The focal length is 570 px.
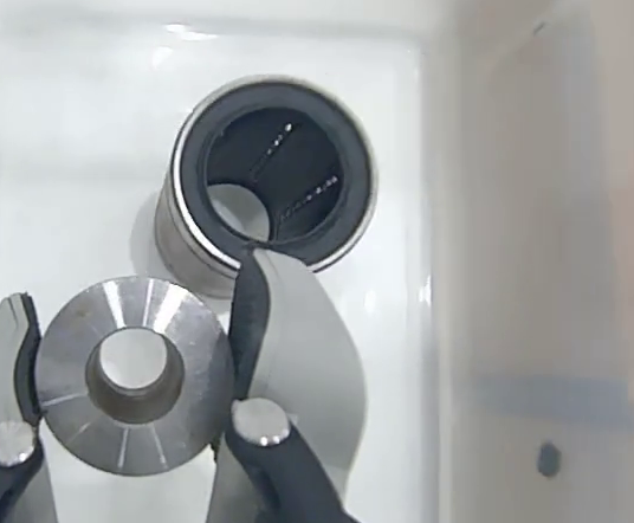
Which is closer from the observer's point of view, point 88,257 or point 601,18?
point 601,18

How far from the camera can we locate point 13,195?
7.12 inches

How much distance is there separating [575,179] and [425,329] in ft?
0.244

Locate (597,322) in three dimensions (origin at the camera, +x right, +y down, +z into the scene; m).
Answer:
(0.068, 0.015, 0.159)

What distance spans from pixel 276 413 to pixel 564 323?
10.4 centimetres

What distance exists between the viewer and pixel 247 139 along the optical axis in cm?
15.3

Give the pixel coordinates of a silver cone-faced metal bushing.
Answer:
[135,387]

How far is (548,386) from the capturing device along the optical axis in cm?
17.2

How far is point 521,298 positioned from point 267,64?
0.119 metres

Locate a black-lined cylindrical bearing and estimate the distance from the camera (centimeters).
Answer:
(273, 187), 17.7 centimeters

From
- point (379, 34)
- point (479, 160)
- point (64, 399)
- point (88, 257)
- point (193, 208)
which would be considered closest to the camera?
point (64, 399)

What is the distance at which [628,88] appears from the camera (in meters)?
0.156

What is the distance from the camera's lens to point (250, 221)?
0.193m

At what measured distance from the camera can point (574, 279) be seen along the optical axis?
0.548ft

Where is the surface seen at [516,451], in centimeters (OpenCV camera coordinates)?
(5.7, 5.6, 18.1)

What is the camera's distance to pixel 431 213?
0.227m

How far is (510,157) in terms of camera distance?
0.635ft

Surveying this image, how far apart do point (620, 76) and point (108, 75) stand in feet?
0.504

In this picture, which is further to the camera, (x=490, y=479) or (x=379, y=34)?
(x=379, y=34)
